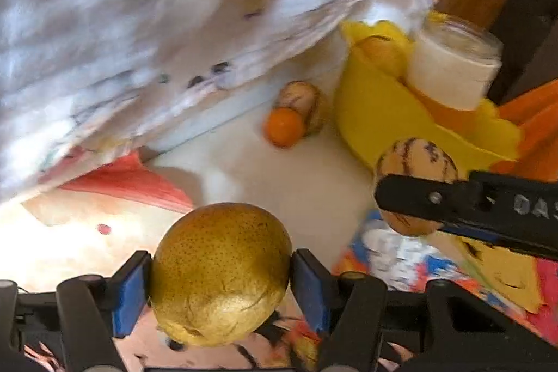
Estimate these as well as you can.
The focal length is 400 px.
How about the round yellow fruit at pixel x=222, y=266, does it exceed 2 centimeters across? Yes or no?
Yes

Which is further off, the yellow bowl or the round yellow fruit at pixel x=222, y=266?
The yellow bowl

